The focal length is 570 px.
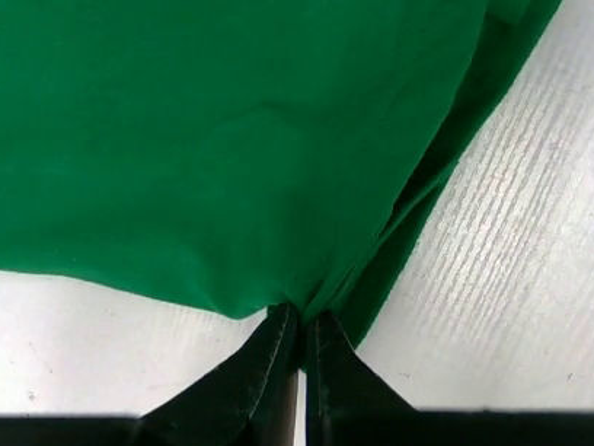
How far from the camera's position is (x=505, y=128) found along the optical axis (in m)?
0.16

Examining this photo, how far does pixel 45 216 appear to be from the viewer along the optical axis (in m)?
0.18

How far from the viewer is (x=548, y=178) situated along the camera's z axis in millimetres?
166

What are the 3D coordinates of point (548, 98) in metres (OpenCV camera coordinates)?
(0.072, -0.036, 0.161)

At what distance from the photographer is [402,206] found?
0.16 meters

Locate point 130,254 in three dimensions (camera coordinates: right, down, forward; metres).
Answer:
(-0.052, 0.010, 0.179)

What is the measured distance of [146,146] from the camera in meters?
0.17

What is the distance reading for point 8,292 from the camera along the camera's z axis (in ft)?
0.64

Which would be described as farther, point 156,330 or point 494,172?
point 156,330

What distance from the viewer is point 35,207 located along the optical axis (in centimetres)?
18.1

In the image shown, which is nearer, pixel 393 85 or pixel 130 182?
pixel 393 85

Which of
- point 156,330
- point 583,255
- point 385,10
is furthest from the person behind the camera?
point 156,330

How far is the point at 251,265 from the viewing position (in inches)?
6.65

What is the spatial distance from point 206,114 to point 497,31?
3.28 inches

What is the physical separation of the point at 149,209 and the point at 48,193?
0.03m

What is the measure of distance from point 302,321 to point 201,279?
0.172 feet

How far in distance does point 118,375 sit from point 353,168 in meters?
0.11

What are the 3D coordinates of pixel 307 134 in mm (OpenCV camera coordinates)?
(3, -24, 160)

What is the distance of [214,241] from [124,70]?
55 mm

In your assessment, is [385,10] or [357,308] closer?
[385,10]

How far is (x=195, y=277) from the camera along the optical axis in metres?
0.18

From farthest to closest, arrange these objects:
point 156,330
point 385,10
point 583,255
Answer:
point 156,330
point 583,255
point 385,10

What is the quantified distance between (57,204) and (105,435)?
160mm
